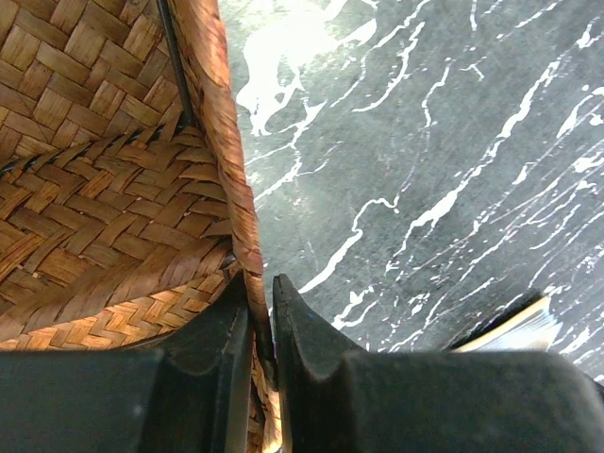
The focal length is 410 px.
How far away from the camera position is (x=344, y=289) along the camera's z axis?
23.8 cm

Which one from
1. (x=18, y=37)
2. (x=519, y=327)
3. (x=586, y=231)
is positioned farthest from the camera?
(x=519, y=327)

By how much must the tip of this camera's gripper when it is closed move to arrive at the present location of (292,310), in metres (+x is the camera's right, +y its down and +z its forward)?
(0.012, 0.002, -0.048)

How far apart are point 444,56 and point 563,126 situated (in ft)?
0.323

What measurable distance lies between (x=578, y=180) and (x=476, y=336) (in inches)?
5.51

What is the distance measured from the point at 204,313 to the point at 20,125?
89 mm

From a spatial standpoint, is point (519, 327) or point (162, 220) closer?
point (162, 220)

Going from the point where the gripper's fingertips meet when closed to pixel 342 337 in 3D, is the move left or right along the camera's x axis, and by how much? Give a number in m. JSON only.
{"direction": "right", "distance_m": 0.023}

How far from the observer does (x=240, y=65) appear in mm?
140

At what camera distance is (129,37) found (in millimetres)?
119

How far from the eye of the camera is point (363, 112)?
0.171 metres

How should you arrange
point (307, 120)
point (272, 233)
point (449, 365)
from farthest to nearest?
1. point (272, 233)
2. point (307, 120)
3. point (449, 365)

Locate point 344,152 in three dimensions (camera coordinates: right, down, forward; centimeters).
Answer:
(1.8, -3.2, 18.0)

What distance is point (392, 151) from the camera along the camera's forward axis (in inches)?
7.48

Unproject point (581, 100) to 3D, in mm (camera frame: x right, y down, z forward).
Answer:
(142, -64, 218)

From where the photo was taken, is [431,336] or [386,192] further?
[431,336]

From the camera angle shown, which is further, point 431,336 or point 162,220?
point 431,336

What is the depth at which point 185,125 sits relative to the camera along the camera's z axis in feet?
0.457

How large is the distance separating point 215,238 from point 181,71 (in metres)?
0.056

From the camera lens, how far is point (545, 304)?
349mm

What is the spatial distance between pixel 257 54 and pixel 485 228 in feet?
0.590

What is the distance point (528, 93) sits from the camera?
0.660 feet

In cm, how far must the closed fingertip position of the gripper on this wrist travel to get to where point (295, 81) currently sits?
7.4

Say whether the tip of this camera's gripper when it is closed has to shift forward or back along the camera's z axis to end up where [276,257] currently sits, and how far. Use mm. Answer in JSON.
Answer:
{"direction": "forward", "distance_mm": 54}

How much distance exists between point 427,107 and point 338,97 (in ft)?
0.146

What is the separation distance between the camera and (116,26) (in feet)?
0.382

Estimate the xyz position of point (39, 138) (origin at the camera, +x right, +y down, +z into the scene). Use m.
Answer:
(-0.087, -0.029, 0.128)
